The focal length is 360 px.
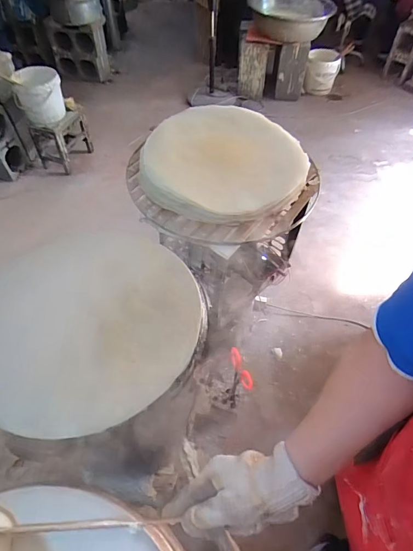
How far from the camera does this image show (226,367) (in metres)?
1.446

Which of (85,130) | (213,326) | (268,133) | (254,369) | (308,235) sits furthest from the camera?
(85,130)

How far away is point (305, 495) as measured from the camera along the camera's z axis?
37.4cm

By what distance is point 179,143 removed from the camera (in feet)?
2.934

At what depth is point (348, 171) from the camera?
2496mm

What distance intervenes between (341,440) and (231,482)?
12.3 centimetres

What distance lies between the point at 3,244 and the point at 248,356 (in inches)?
49.27

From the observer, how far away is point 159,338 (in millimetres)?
582

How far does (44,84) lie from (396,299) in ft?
7.234

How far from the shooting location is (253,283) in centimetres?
123.7

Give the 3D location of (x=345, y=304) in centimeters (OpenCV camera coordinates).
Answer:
(66.7, 13.8, 174.4)

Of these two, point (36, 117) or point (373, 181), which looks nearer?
point (36, 117)

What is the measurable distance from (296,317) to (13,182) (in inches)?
76.68

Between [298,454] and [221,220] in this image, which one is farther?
[221,220]

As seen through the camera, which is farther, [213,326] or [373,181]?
[373,181]

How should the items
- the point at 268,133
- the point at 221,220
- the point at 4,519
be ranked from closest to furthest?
the point at 4,519, the point at 221,220, the point at 268,133

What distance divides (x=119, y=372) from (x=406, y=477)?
1.241 feet

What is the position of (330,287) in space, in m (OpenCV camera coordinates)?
(0.613, 0.058, 1.801)

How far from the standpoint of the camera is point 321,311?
5.605ft

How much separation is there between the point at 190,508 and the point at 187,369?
193mm

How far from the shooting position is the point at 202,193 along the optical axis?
2.790ft

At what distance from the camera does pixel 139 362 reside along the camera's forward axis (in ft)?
1.805

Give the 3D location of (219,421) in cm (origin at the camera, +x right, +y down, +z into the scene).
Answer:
(4.7, 53.5, 133.8)
